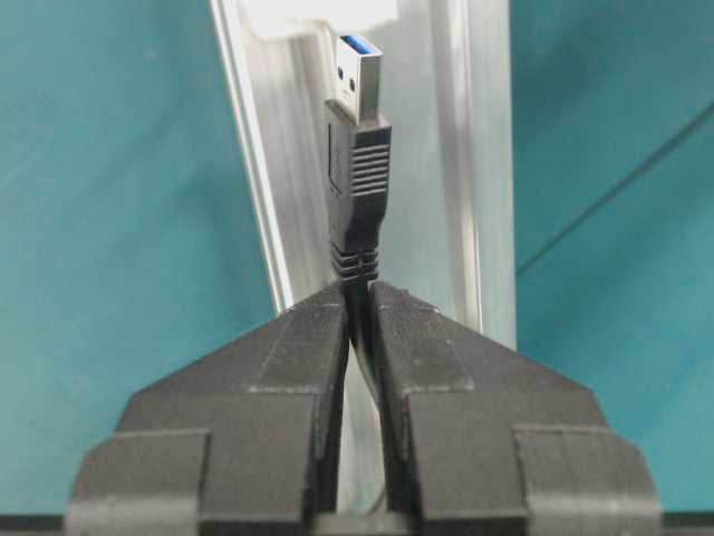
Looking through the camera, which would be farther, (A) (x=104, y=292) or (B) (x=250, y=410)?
(A) (x=104, y=292)

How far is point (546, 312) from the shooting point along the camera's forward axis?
23.2 centimetres

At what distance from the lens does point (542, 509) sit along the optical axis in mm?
67

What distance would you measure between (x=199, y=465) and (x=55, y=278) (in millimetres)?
128

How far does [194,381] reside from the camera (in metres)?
0.087

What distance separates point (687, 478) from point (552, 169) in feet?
0.531

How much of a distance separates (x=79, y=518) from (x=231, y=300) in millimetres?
134

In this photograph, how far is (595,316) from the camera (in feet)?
0.781

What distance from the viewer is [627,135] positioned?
8.17 inches

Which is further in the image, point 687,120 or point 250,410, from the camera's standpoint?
point 687,120

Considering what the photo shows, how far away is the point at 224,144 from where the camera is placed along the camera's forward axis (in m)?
0.177

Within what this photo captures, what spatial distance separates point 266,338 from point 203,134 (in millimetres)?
83

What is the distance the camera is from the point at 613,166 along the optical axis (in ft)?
0.693

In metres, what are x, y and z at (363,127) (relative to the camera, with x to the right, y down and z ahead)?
(0.002, -0.027, 0.129)

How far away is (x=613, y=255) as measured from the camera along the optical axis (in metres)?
0.227

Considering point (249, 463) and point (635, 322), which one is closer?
point (249, 463)

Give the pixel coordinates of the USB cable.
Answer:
[359,169]

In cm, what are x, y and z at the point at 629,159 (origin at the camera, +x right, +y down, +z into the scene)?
(8.1, -3.5, 21.2)
